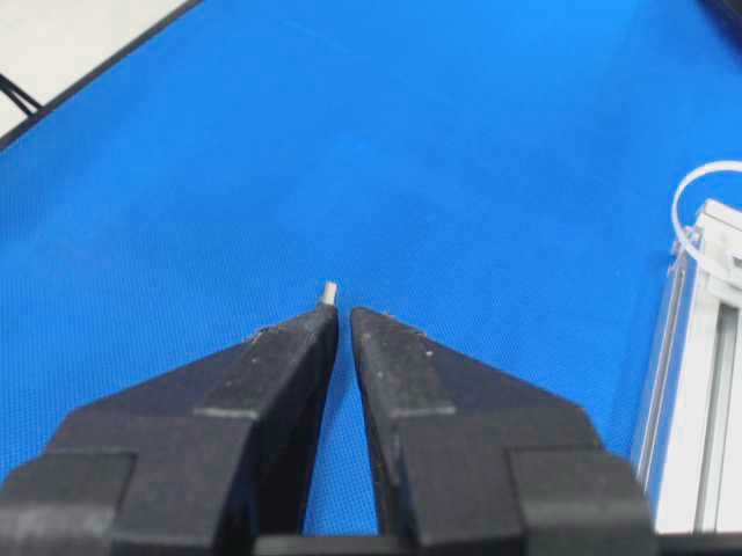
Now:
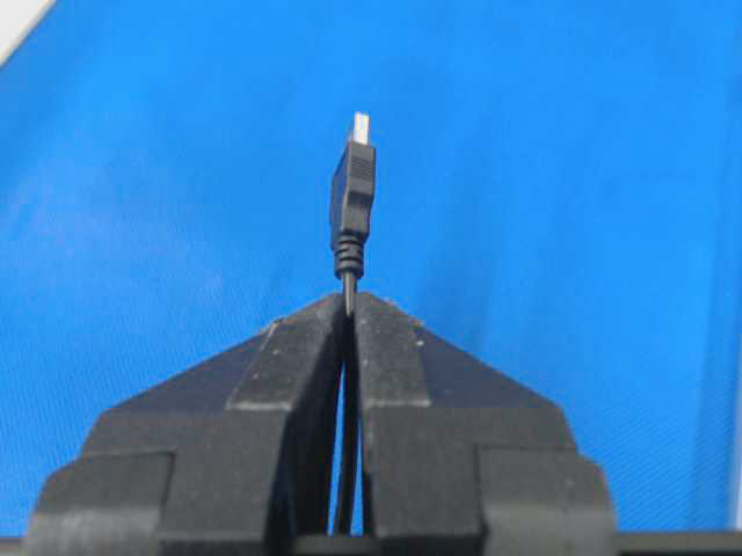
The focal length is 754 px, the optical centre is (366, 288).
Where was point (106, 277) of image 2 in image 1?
[115, 306]
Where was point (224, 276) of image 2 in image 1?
[218, 327]
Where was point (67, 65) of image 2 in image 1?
[115, 123]
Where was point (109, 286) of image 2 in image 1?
[117, 315]
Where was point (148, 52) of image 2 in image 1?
[187, 128]
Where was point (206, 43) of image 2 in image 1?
[238, 132]
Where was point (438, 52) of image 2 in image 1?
[429, 185]
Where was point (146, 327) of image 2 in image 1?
[143, 355]
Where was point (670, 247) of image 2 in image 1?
[587, 380]
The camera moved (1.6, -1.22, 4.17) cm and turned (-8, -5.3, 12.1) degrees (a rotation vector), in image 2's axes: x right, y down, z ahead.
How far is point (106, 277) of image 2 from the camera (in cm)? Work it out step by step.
In image 1: (115, 306)
Lens distortion: small
Corrected for the turn = (115, 306) rotated by (8, 5.3, -12.1) degrees = (188, 246)
Parallax in x = 188 - 106 = 82 px
Pixels from centre = 188 - 366 = -178 px
Depth = (focal length * move right - pixels from centre * move ahead) / parallax = (754 * 1.6 - (-178) * 4.17) / 82 = (1206.4 - (-742.26)) / 82 = 1948.66 / 82 = 23.8 cm
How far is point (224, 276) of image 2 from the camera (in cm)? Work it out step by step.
In image 1: (218, 327)
Lens distortion: small
Corrected for the turn = (218, 327) rotated by (8, 5.3, -12.1) degrees = (289, 245)
Parallax in x = 289 - 224 = 65 px
Pixels from centre = 289 - 366 = -77 px
Depth = (focal length * move right - pixels from centre * move ahead) / parallax = (754 * 1.6 - (-77) * 4.17) / 65 = (1206.4 - (-321.09)) / 65 = 1527.49 / 65 = 23.5 cm
